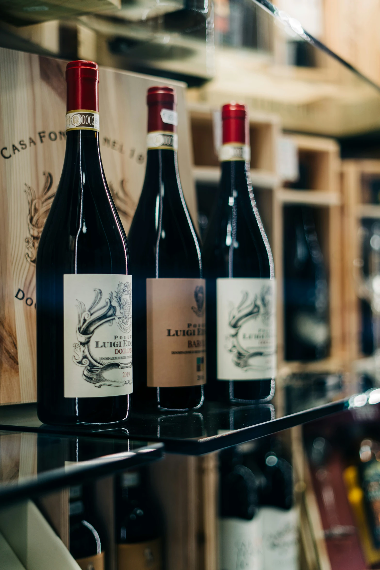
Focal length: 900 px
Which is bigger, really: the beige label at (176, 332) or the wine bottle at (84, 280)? The wine bottle
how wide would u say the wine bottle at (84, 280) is 2.8 inches
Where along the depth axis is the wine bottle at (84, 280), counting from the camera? 26.7 inches
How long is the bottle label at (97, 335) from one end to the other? 3.6 inches
